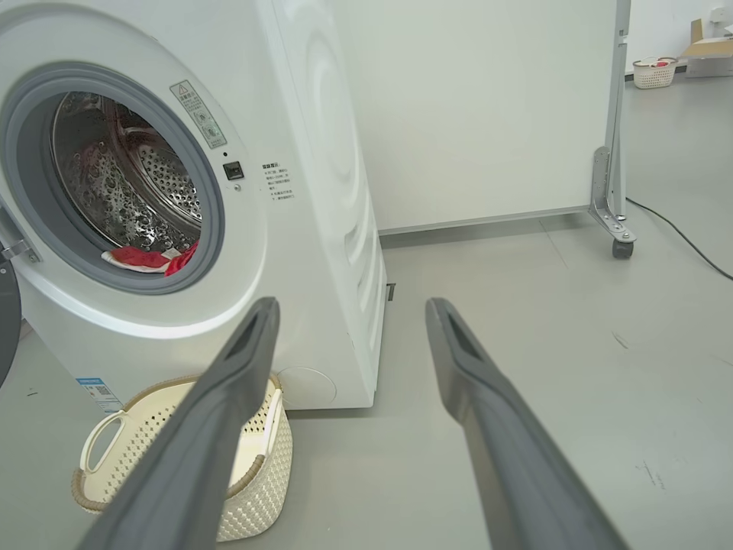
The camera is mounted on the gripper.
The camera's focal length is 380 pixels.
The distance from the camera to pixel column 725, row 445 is 461 mm.
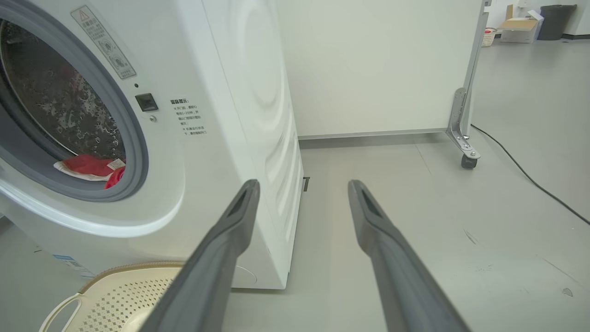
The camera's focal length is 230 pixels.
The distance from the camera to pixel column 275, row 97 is 496 mm.
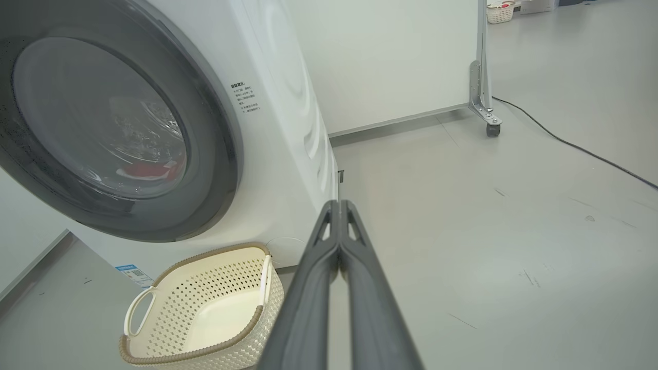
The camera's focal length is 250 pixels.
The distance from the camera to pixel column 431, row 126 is 987 mm.
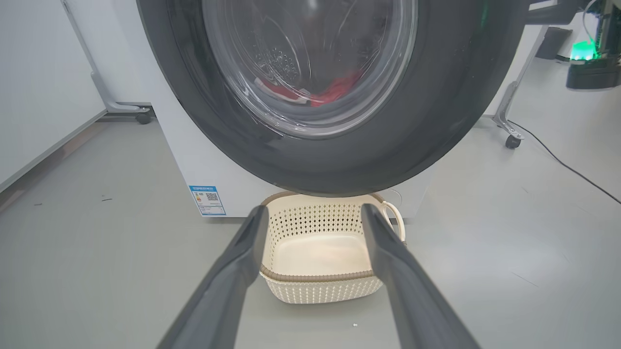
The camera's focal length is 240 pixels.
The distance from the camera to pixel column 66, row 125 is 798 mm.
